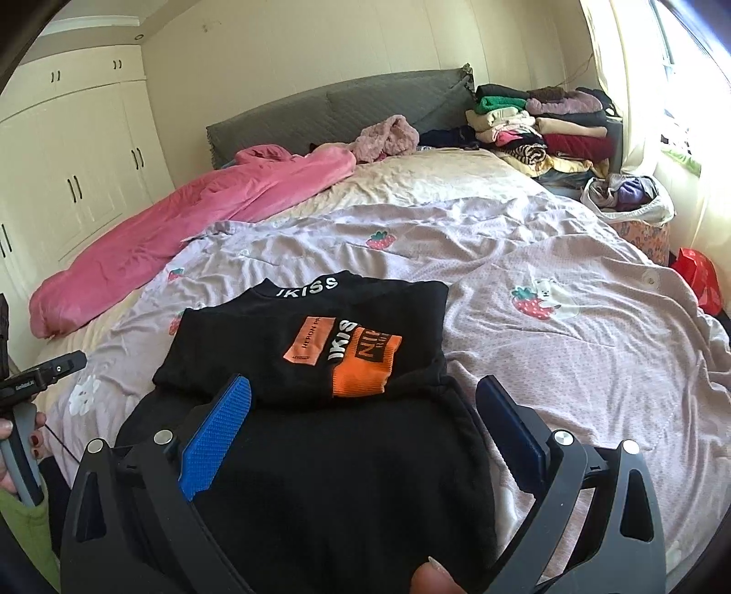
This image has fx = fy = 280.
Q: Please tell me the depth of point (352, 370) as seen from the camera. Reply in plain English.
A: Somewhere near 261 mm.
Q: Depth of point (536, 145) from the viewer? Reply in plain English.
A: 1149 mm from the camera.
Q: the depth at point (161, 201)? Reply in plain English.
A: It's roughly 1057 mm from the lens.
Q: What's the distance from my viewpoint to point (511, 120)? Reply in plain English.
A: About 1197 mm from the camera.
Q: Quick one: depth of point (580, 191)? Reply in plain English.
A: 1135 mm or so.
